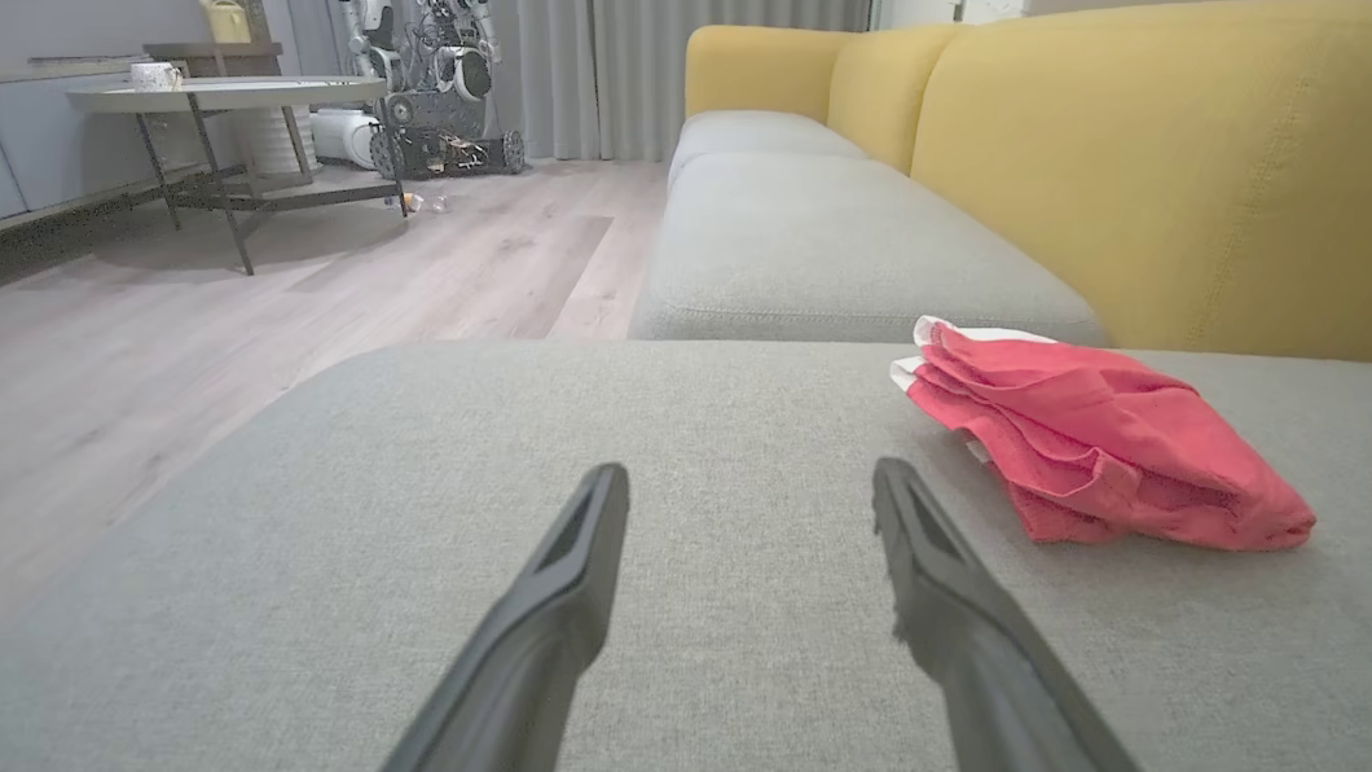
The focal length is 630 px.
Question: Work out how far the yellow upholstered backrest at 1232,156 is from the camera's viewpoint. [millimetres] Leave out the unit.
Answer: 622

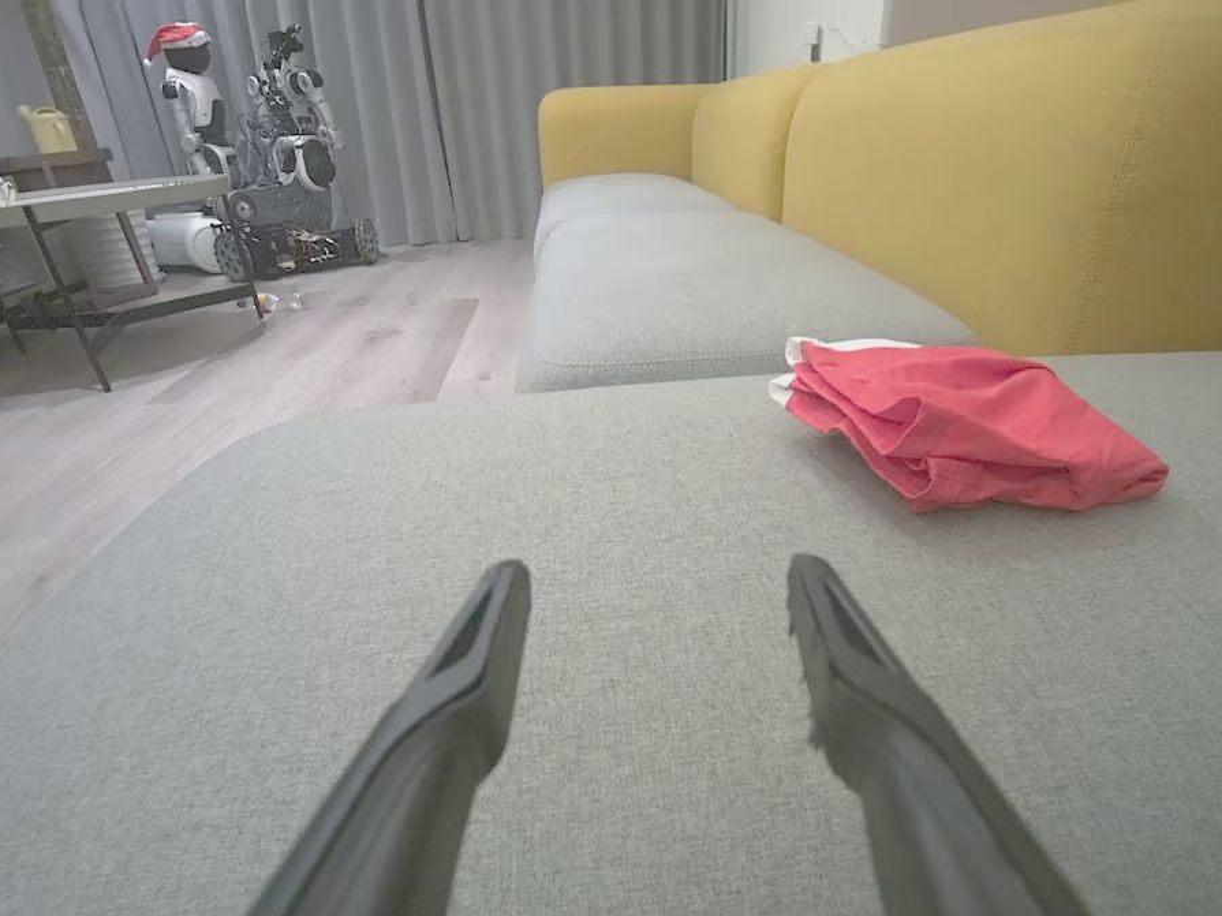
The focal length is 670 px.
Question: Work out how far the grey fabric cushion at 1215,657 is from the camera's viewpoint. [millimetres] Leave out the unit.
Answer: 269

